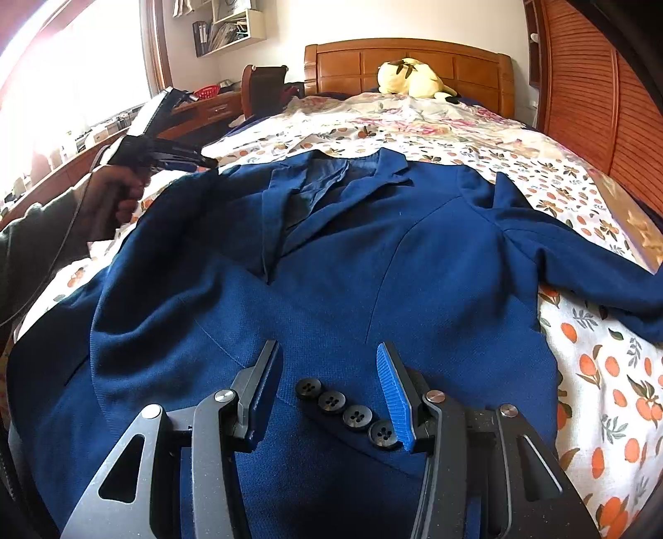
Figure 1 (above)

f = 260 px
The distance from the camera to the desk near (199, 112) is 115 cm.
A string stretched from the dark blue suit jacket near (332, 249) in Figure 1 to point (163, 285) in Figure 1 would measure 16 cm.
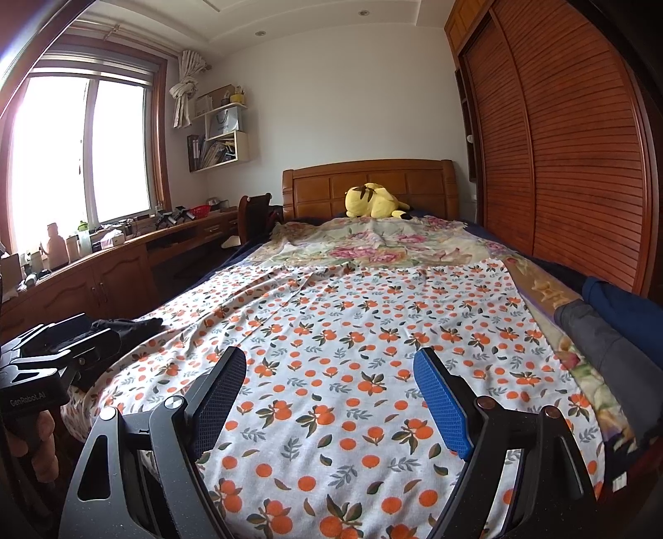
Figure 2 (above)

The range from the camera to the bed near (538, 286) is 56 cm.
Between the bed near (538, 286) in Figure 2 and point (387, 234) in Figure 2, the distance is 101 cm.
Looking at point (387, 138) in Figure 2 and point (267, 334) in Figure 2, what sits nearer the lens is point (267, 334) in Figure 2.
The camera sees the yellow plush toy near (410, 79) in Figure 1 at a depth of 106 cm.
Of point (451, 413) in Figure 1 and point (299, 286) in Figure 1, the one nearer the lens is point (451, 413) in Figure 1.
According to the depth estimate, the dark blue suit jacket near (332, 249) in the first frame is 22 cm from the camera.
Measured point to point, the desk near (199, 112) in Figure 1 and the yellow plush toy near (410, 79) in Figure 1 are 127 cm apart.
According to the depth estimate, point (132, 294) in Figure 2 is 103 cm from the camera.
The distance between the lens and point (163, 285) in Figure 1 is 20 cm.
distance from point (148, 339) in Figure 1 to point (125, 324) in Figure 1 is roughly 4 cm
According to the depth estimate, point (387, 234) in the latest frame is 148 cm from the camera.
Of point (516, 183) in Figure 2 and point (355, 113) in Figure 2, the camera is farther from point (355, 113) in Figure 2.
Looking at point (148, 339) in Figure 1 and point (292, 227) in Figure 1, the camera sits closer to point (148, 339) in Figure 1.
